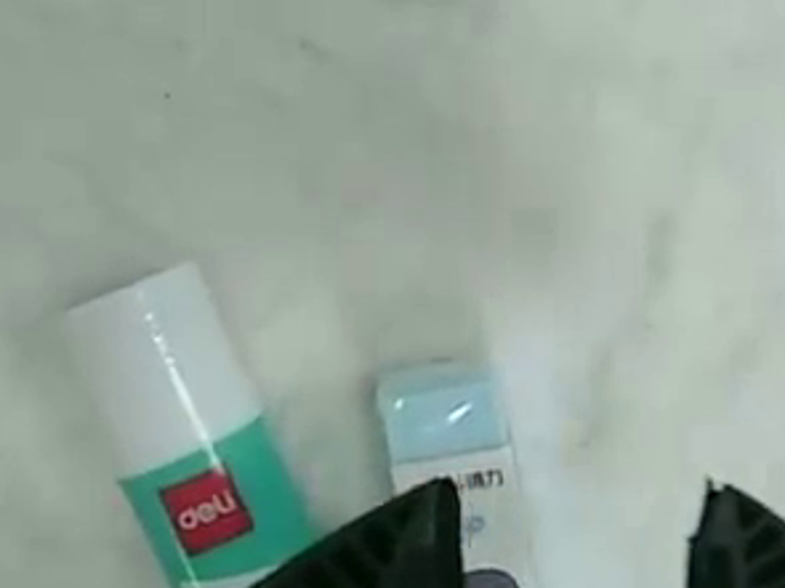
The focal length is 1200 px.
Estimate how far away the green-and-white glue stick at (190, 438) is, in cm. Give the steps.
Actual size ≈ 1.9 cm
Opposite edges: (119, 471), (262, 406)
Size in pixels = √((262 − 119)² + (471 − 406)²) = 157 px
Depth = focal length × actual size / size in pixels = 1200 × 1.9 / 157 = 14.5 cm
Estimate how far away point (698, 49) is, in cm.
16.2
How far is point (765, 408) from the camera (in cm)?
16.9
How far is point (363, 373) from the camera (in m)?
0.164
